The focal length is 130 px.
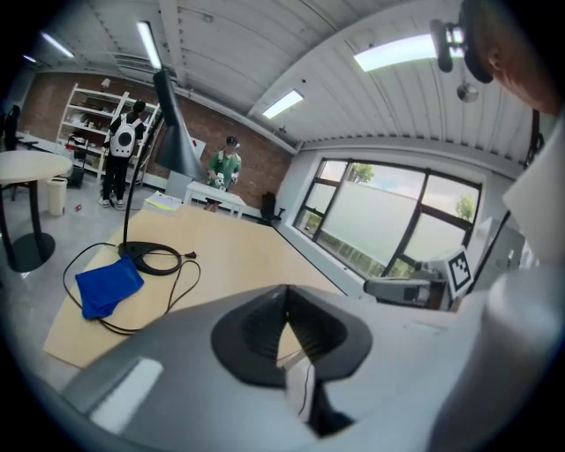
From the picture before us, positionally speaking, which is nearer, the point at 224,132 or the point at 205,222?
the point at 205,222

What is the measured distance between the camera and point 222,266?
18.09 inches

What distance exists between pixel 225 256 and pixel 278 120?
335.7 cm

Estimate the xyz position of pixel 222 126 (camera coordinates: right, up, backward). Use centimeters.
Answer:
(-142.3, 229.8, -265.9)

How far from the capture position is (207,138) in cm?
259.8

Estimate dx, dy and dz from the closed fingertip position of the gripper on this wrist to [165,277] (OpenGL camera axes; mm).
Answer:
(-324, -98, -168)

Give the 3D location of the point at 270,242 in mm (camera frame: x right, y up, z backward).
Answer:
(-79, -141, -906)

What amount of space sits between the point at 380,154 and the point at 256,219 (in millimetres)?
3230

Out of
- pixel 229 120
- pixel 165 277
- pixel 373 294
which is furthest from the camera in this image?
pixel 229 120

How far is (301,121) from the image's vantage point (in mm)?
2469

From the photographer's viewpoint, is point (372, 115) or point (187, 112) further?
point (187, 112)

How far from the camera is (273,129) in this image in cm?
313.6

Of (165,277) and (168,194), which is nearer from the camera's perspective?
(165,277)

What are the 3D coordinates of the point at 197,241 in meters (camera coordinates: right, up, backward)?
(-0.365, -0.085, -0.516)

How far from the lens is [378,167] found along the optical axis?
2170mm

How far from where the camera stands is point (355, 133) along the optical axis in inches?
83.28

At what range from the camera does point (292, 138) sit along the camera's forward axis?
343.4 centimetres

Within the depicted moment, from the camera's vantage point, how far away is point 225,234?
706 mm

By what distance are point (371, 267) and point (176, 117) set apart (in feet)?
8.763

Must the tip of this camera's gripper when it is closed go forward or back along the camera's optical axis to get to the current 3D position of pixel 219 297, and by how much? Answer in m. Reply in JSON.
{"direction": "forward", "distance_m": 0.218}

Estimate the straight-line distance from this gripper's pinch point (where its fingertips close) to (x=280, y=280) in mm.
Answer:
470

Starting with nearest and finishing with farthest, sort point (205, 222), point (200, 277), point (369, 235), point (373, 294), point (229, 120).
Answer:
point (373, 294)
point (200, 277)
point (205, 222)
point (369, 235)
point (229, 120)

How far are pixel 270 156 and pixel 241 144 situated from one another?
0.859 meters

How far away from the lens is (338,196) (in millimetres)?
2748

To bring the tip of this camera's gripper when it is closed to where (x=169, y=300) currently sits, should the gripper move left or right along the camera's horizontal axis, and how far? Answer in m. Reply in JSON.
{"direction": "left", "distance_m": 0.272}

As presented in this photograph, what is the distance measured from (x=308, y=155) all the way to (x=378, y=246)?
2770 millimetres

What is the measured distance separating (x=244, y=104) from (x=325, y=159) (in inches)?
93.10
